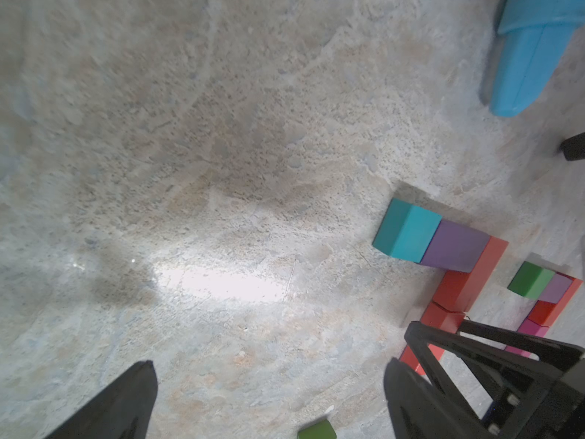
Question: What's the distance from my viewpoint to pixel (195, 125)? Answer in cm. A rough figure will do.
Answer: 9 cm

Question: What's the distance from my viewpoint to pixel (19, 243)? Answer in cm. A rough figure will do.
Answer: 8 cm

Question: What's the distance from my viewpoint to pixel (437, 43)? Answer in cm. A rough figure will do.
Answer: 13 cm

Question: What's the distance from my viewpoint to pixel (175, 324)? Answer in cm. A rough figure will do.
Answer: 11 cm

Question: What's the distance from my viewpoint to pixel (265, 44)? Answer in cm. A rough figure will do.
Answer: 9 cm

Question: What's the distance from my viewpoint to pixel (289, 116)? Answer in cm. A rough figure will do.
Answer: 11 cm

Question: what is distance between pixel (265, 44) and pixel (195, 125)
Answer in cm. A rough figure will do.
Answer: 4 cm

Question: What distance is pixel (235, 386) from the camera at? Answer in cm. A rough figure will do.
Answer: 15 cm

